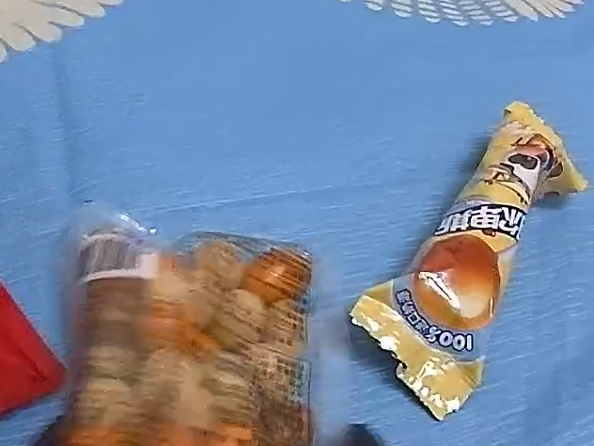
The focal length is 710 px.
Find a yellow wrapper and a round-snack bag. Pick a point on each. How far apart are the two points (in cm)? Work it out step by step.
Yellow wrapper: at (481, 262), depth: about 18.7 cm
Round-snack bag: at (193, 391), depth: about 13.2 cm
Difference in the image plane: about 8.3 cm
Depth difference = 18.7 - 13.2 = 5.5 cm
Straight-line distance = sqrt(difference in the image plane^2 + depth difference^2) = sqrt(8.3^2 + 5.5^2) = 10.0 cm
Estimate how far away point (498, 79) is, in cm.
29.2
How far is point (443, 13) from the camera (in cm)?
33.4
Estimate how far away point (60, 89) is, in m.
0.277
